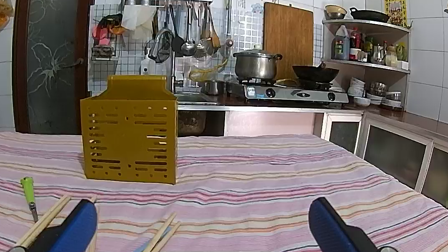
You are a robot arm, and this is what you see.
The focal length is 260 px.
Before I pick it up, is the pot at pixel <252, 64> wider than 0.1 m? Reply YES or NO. YES
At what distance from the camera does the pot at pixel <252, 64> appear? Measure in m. About 1.384 m
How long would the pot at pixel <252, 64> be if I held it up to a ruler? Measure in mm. About 232 mm
